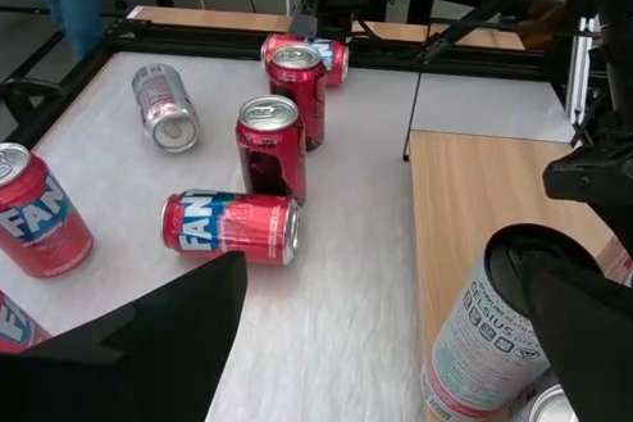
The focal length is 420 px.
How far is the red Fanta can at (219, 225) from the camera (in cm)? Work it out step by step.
True size ≈ 12.4 cm
Edge pixels: (161, 220), (298, 232)
Apparent size = √((298 − 161)² + (232 − 220)²) = 138 px
Distance = focal length × true size / apparent size = 420 × 12.4 / 138 = 37.7 cm
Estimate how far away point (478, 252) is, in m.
0.386
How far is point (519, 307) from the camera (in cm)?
17.7
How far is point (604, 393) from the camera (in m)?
0.076
